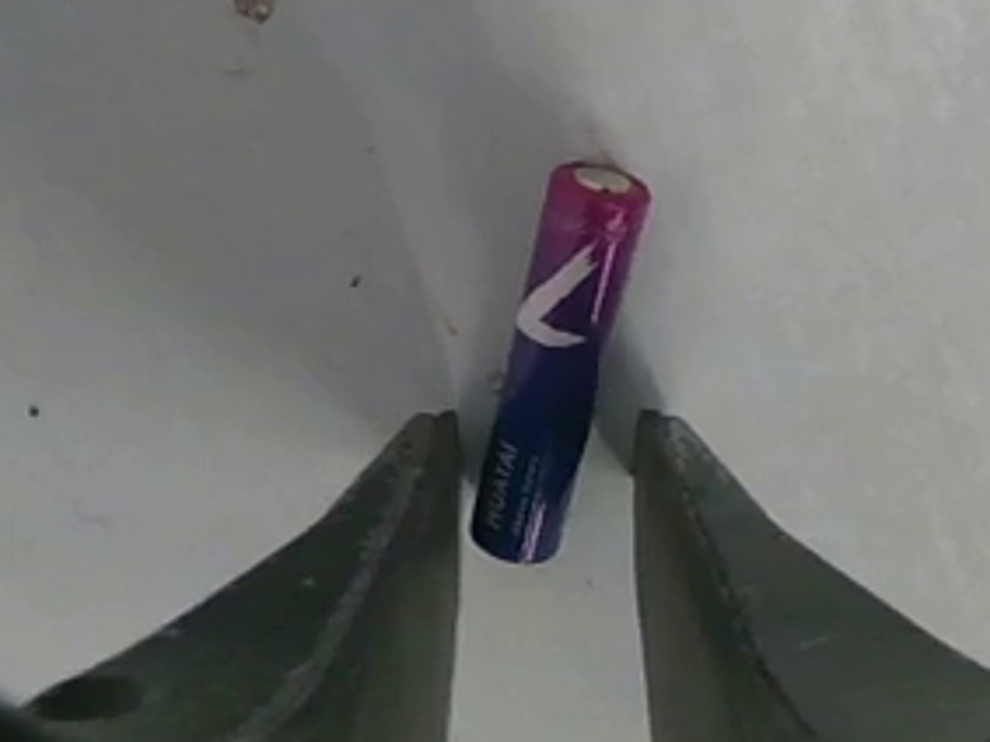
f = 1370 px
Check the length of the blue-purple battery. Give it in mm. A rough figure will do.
44 millimeters.
